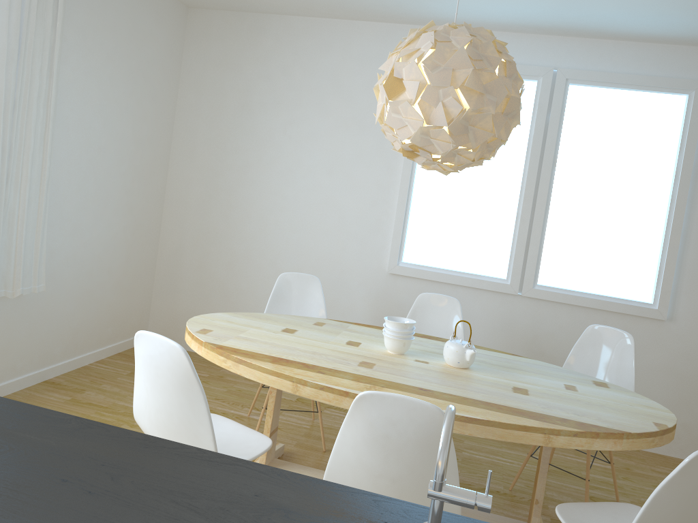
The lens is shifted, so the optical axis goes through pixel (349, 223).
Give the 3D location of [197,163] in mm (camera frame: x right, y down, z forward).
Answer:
(-1201, -479, 4777)

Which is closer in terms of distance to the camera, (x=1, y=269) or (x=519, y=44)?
(x=1, y=269)

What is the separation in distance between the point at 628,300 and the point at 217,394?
9.21 ft

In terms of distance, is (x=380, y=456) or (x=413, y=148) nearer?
(x=380, y=456)

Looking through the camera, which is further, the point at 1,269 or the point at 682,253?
the point at 682,253

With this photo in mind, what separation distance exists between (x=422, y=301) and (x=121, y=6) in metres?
2.74

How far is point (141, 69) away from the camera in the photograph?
14.1ft

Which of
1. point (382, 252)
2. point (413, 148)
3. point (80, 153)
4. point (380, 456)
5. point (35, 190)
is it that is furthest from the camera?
point (382, 252)

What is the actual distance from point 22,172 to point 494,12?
2952mm

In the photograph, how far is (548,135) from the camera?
13.5 ft

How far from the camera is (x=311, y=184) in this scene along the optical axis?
456 centimetres

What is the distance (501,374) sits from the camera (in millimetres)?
2724

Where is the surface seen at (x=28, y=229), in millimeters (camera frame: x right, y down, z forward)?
(-1788, 32, 3371)

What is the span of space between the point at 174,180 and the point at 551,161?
2863 mm

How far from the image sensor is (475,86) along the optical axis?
231 cm

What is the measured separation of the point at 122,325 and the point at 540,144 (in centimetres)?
331

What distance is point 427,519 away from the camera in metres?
0.95

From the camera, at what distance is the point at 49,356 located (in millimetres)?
3806

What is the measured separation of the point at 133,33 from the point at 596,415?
12.0ft

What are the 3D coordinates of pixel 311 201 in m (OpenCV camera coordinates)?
(-0.28, -0.17, 4.57)

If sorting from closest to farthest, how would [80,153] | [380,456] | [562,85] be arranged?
[380,456] → [80,153] → [562,85]

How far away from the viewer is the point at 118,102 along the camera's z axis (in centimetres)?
410

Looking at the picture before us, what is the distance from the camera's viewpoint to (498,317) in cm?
426
